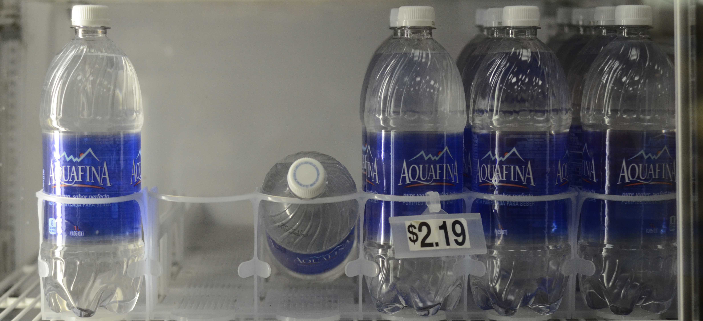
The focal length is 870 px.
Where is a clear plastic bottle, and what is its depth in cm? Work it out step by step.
Location: (91, 172)
Endpoints: (91, 5), (91, 315)
Span in pixels = 315 − 5 = 310 px
True span ≈ 26.1 cm
Depth = focal length × true span / span in pixels = 870 × 26.1 / 310 = 73.2 cm
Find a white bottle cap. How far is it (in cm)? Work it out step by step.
Location: (306, 178)
Endpoints: (303, 157), (311, 197)
Span in pixels = √((311 − 303)² + (197 − 157)²) = 41 px
True span ≈ 3.3 cm
Depth = focal length × true span / span in pixels = 870 × 3.3 / 41 = 70.0 cm
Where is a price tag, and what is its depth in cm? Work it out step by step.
Location: (437, 235)
Endpoints: (391, 236), (483, 234)
Span in pixels = √((483 − 391)² + (236 − 234)²) = 92 px
True span ≈ 7.4 cm
Depth = focal length × true span / span in pixels = 870 × 7.4 / 92 = 70.0 cm
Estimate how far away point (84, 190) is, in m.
0.704
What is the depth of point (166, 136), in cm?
86.3
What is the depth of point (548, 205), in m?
0.721
